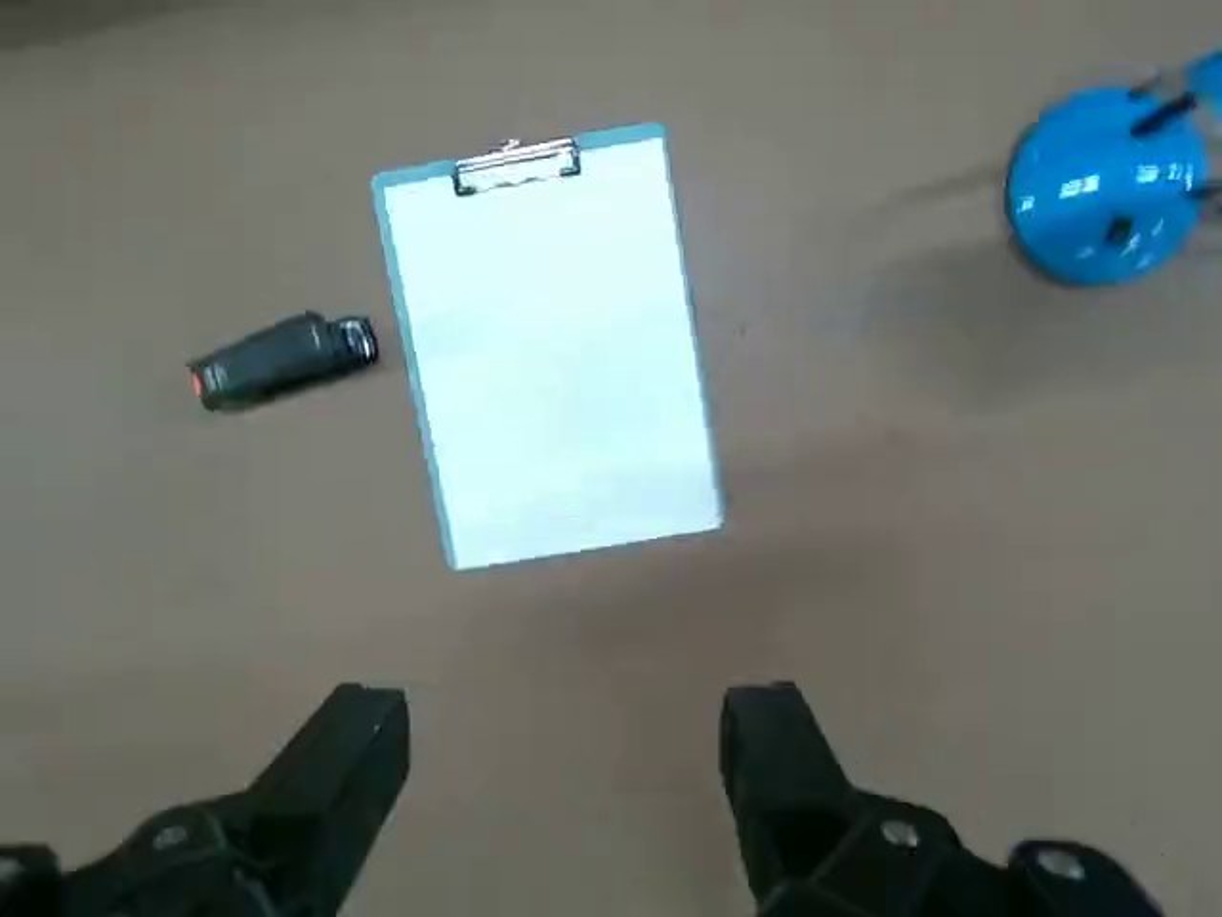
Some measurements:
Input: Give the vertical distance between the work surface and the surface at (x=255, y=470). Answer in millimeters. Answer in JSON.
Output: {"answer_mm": 0}
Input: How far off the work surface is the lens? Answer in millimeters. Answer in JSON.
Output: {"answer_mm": 570}
